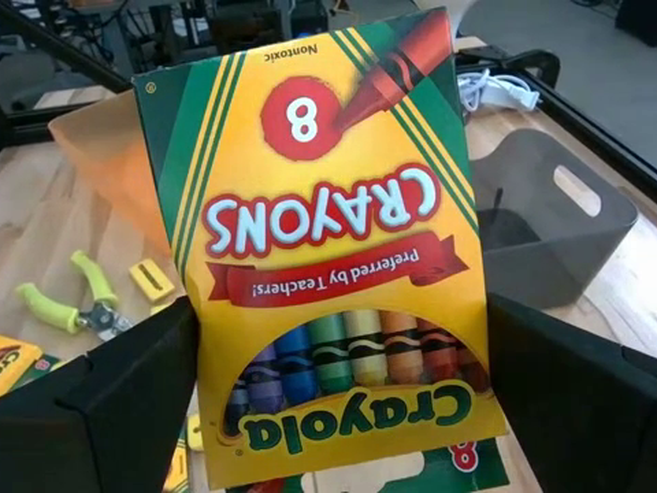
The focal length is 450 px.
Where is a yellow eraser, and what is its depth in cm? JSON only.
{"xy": [158, 286], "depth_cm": 37.6}
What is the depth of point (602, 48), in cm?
282.1
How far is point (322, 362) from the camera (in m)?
0.10
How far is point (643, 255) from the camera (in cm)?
37.2
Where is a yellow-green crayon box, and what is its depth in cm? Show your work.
Pixel: (305, 141)
Opposite edges: (289, 41), (368, 460)
Apparent size = sqrt((368 - 289)^2 + (460 - 41)^2) = 426 px
Real size: about 9.2 cm
Depth = focal length * real size / apparent size = 450 * 9.2 / 426 = 9.7 cm
